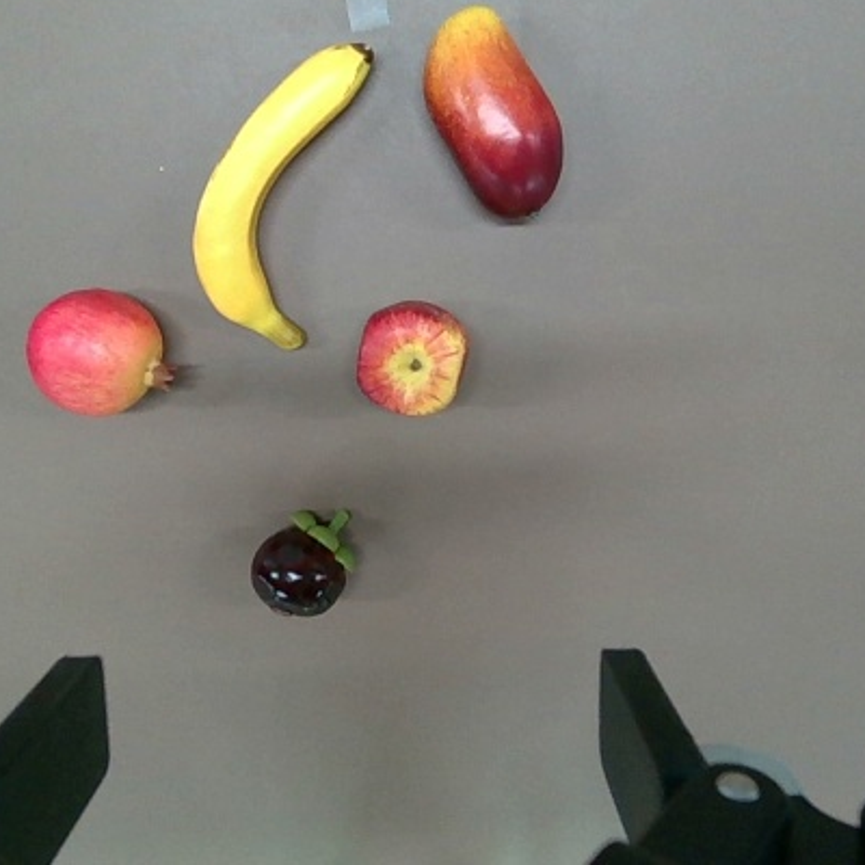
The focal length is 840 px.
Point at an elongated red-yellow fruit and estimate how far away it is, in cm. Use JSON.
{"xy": [494, 113], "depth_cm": 46.3}
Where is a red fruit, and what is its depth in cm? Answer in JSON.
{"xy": [94, 351], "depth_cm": 48.7}
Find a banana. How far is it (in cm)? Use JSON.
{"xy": [321, 87], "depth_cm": 48.2}
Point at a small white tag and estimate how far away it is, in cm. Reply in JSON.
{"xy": [368, 11], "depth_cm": 50.4}
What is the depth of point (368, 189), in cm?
52.7
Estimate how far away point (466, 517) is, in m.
0.574
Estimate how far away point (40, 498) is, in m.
0.578
